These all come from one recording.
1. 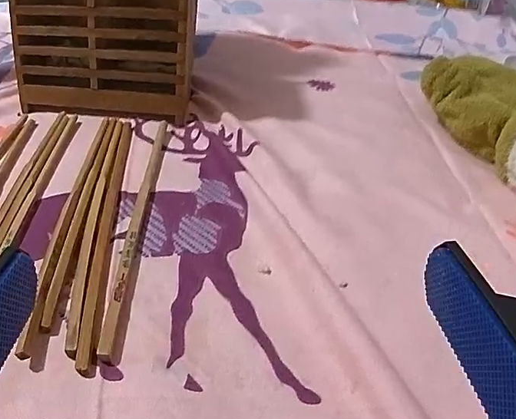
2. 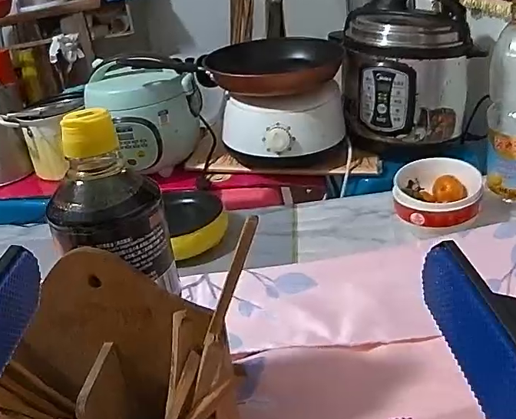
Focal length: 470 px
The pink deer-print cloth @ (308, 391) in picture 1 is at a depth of 7.8 inches.
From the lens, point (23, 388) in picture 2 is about 10.1 inches away.
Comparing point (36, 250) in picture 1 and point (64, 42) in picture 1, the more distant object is point (64, 42) in picture 1.
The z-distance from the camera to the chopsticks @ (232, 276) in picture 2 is 9.7 inches.
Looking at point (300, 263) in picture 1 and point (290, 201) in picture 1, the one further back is point (290, 201) in picture 1.
